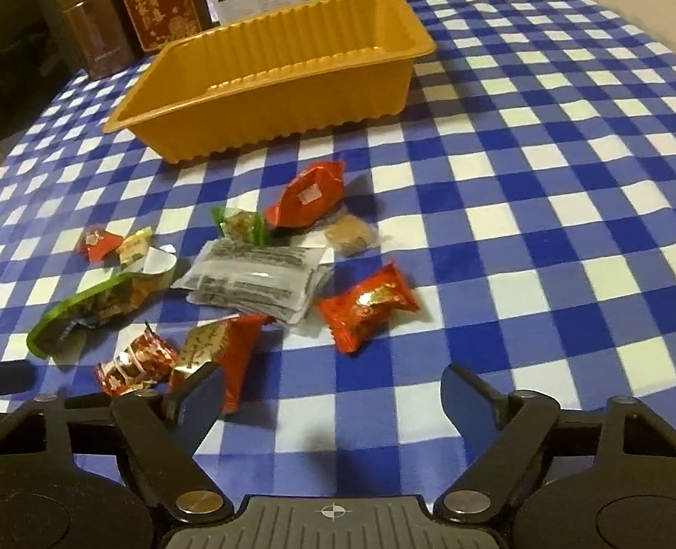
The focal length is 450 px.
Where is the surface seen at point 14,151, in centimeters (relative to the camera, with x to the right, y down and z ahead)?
(-46.8, -17.4, 51.9)

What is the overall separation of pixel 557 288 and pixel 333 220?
0.143 metres

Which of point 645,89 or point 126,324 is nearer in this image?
point 126,324

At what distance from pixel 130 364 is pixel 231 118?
21.2 centimetres

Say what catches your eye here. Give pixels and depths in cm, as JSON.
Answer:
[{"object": "brown canister", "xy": [93, 24], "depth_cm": 56.3}]

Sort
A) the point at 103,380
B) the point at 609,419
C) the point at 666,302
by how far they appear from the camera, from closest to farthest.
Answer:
the point at 609,419 < the point at 666,302 < the point at 103,380

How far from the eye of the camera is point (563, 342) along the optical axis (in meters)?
0.200

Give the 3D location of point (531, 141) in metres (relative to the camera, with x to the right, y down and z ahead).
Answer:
(0.144, -0.098, 0.306)

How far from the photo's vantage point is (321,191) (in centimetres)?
27.5

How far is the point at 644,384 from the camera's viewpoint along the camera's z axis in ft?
0.569

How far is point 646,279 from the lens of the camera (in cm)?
20.9

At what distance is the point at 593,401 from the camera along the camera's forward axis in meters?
0.177

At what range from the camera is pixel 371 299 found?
221mm

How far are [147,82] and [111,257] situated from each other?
198 millimetres

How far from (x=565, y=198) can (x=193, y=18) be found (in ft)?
1.999

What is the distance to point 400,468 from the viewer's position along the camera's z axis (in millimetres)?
180

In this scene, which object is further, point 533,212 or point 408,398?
point 533,212

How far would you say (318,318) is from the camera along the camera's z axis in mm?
242
